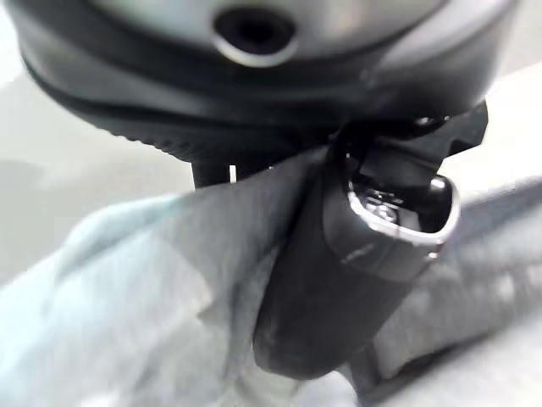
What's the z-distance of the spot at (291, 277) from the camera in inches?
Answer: Around 3.2 inches.
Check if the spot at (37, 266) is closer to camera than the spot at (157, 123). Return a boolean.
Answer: false
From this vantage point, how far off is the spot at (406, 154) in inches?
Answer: Its depth is about 2.7 inches.
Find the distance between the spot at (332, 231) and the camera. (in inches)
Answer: Depth: 2.6 inches.
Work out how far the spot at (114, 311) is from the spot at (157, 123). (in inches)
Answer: Somewhere around 2.3 inches.
